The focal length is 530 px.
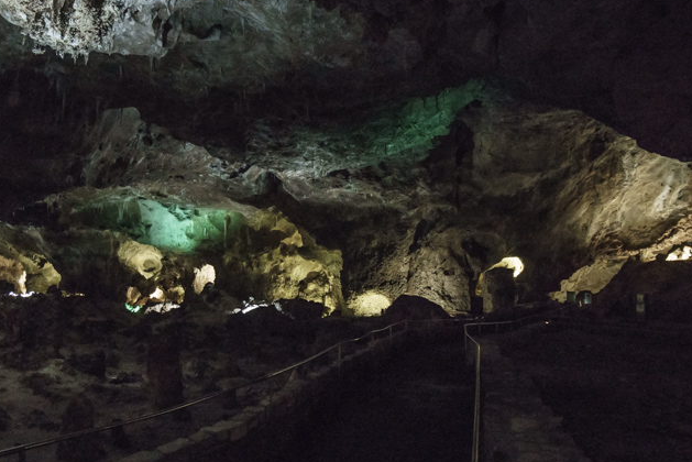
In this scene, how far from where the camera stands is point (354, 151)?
22.4m

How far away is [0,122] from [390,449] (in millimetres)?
18349

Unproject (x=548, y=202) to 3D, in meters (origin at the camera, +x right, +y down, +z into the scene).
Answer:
(9.20, -1.19, 25.18)

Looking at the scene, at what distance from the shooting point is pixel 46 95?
18148 mm

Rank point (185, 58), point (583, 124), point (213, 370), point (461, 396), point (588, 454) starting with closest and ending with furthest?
point (588, 454)
point (461, 396)
point (213, 370)
point (185, 58)
point (583, 124)

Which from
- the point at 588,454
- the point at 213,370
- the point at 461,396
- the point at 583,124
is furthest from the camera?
the point at 583,124

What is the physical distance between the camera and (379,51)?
16291 millimetres

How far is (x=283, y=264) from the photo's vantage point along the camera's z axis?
31525mm

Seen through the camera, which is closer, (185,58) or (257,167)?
(185,58)

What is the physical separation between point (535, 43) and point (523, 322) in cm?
988

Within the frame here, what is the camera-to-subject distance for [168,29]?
47.6 ft

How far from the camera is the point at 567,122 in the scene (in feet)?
71.1

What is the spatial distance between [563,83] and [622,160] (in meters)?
9.33

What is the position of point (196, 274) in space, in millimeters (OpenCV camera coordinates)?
(-9415, 2773, 32211)

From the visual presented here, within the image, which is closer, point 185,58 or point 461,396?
point 461,396

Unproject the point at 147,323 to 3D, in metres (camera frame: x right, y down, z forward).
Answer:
(-6.98, 3.29, 17.83)

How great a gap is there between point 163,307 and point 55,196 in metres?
8.28

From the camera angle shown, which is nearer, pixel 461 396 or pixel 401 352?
pixel 461 396

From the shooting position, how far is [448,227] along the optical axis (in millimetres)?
26596

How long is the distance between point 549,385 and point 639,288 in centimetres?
1391

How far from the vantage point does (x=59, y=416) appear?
30.5 feet

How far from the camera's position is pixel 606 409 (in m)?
7.00

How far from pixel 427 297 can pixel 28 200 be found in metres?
18.5
